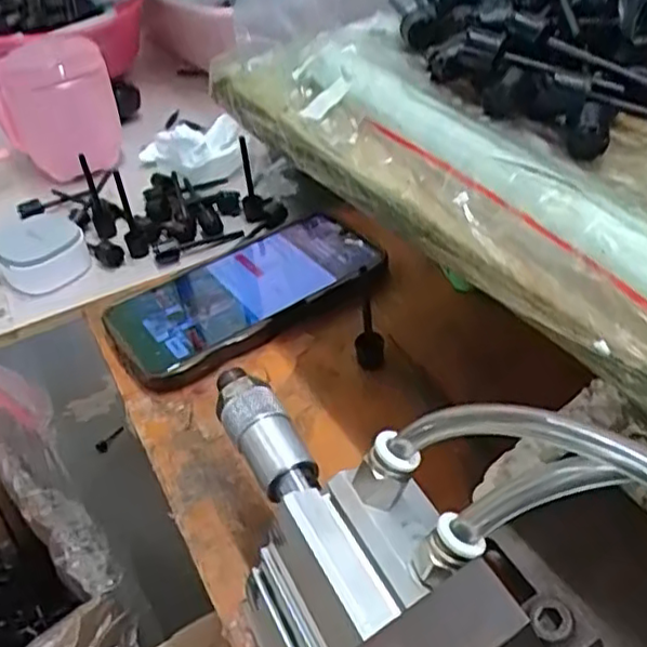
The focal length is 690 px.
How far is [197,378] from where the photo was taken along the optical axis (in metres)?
0.373

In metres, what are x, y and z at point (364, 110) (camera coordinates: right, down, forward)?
(0.017, -0.089, 0.288)

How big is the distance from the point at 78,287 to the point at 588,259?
0.353 metres

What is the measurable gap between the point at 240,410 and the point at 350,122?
12.8 centimetres

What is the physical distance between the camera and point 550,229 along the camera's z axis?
0.683 feet

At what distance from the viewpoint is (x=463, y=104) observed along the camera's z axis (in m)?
0.283

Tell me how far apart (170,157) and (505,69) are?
0.328 m

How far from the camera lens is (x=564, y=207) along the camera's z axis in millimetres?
208

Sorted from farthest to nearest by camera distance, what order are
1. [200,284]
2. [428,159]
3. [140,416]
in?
[200,284] > [140,416] > [428,159]

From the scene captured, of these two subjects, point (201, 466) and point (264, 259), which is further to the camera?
point (264, 259)

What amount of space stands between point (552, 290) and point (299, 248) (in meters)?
0.262

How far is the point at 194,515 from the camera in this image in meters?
0.316

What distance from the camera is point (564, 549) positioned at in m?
0.234

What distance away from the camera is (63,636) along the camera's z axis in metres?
0.539

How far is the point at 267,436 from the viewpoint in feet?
0.840

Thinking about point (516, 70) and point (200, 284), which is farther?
point (200, 284)

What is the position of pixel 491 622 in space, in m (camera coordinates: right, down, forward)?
(0.039, 0.070, 0.161)

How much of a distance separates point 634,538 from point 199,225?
0.346m

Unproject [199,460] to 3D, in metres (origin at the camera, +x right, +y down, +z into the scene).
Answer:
(-0.060, 0.067, 0.336)

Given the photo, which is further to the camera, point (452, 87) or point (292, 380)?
point (292, 380)

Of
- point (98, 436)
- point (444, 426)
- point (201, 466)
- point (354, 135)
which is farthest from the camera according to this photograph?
point (98, 436)

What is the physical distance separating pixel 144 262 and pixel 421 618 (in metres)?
0.353

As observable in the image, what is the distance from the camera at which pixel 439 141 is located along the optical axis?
248mm
